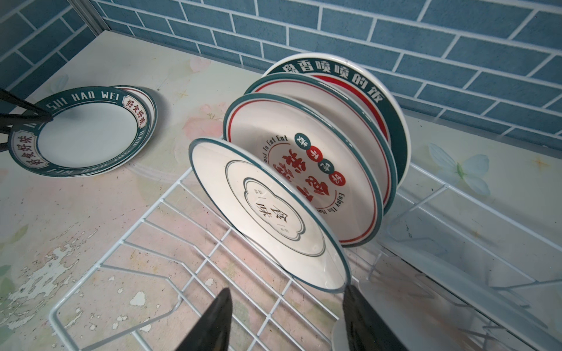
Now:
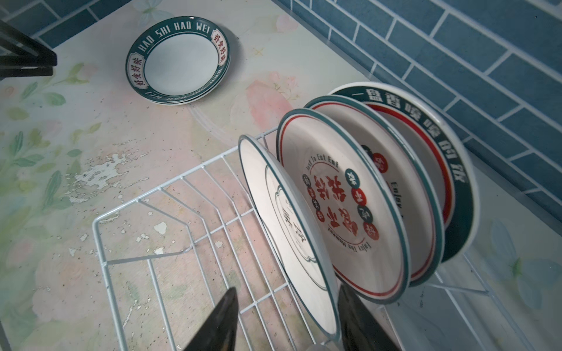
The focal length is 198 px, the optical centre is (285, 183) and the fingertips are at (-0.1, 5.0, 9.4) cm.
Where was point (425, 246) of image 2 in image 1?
[381, 168]
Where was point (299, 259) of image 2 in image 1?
[290, 246]
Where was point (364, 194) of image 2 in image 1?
[318, 148]
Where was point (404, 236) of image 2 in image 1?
[365, 161]
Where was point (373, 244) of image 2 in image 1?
[344, 190]
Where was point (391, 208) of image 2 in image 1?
[345, 140]
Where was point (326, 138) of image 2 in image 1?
[269, 119]
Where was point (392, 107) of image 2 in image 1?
[322, 72]
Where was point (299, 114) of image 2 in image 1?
[239, 105]
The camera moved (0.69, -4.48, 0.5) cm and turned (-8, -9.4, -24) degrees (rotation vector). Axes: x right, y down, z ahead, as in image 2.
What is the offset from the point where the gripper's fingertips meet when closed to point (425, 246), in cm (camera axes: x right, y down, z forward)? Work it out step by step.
In image 1: (381, 168)
Lens distortion: small, but non-square pixels can throw off triangulation
Depth ≈ 15.4 cm
Right of the camera ≈ 10.8 cm
Down from the camera ≈ 4.5 cm
Offset = (right, down, depth) − fingertips = (10.8, 4.5, 15.4) − (-0.1, 5.0, 9.4) = (10.9, -0.5, 6.0) cm
Between the fingers? no
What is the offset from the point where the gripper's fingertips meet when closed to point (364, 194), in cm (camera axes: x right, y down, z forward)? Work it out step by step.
In image 1: (318, 148)
Lens distortion: small
Corrected for the turn = (318, 148) rotated by (8, 9.4, 24) degrees = (372, 142)
Disparity in y = 142 − 194 = -52 px
Pixels from centre = 142 − 183 = -41 px
Depth = (focal length × move down − pixels from centre × move ahead) / disparity = (198 × (-4.48) − (-41) × 0.5) / (-52) = (-887.04 − (-20.5)) / (-52) = -866.54 / (-52) = 16.7 cm
Right of the camera = (x − centre x) × depth / focal length = (364 − 285) × 16.7 / 198 = 6.7 cm
Down from the camera = (y − centre y) × depth / focal length = (194 − 183) × 16.7 / 198 = 0.9 cm
Offset = (right, down, depth) − fingertips = (6.7, 0.9, 16.7) − (-0.1, 5.0, 9.4) = (6.8, -4.1, 7.3) cm
Between the fingers? no
